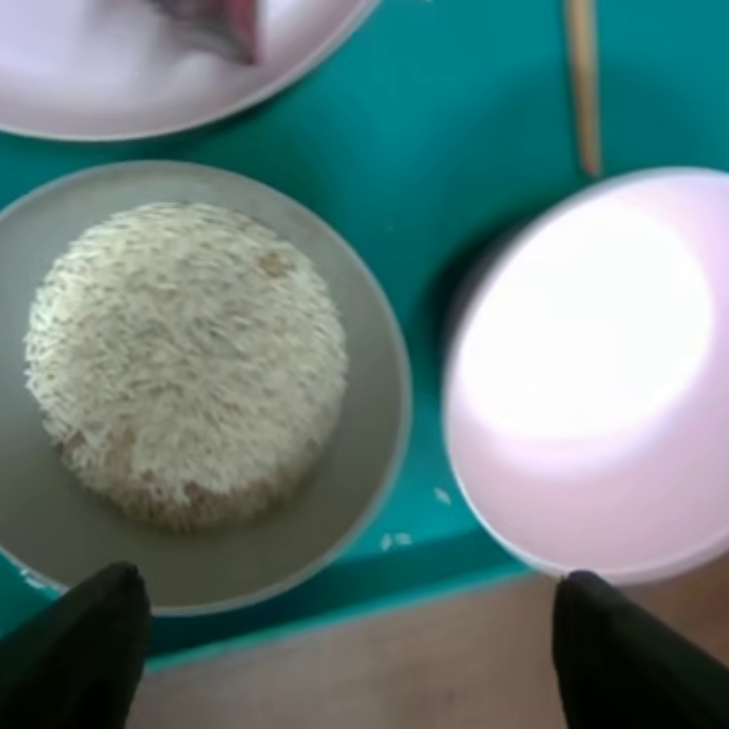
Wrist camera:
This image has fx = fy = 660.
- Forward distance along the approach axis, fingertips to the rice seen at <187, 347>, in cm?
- I'd say 10.7 cm.
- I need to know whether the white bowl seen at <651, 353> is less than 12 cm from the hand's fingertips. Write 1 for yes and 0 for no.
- 0
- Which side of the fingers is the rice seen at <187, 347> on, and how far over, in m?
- 0.049 m to the left, more or less.
